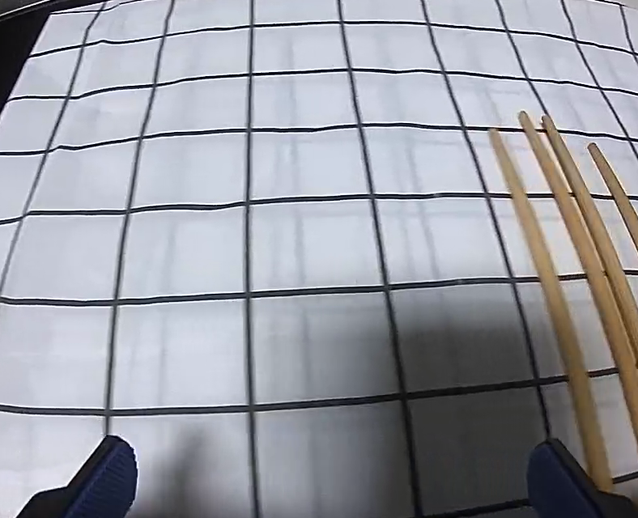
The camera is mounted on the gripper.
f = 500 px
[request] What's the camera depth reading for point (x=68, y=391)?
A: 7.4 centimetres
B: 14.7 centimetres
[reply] B: 14.7 centimetres
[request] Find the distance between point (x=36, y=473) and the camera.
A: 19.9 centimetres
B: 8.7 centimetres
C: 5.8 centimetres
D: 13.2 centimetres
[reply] D: 13.2 centimetres
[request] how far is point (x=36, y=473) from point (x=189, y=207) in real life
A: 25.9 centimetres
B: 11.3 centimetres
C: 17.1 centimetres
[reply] B: 11.3 centimetres
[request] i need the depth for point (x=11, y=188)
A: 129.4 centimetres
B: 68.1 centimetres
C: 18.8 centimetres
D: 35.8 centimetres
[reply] C: 18.8 centimetres
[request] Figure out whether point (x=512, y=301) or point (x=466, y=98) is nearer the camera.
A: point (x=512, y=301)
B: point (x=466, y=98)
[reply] A: point (x=512, y=301)
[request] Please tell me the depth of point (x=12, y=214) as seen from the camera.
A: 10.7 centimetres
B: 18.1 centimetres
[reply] B: 18.1 centimetres
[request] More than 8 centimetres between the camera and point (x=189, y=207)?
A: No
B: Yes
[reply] B: Yes
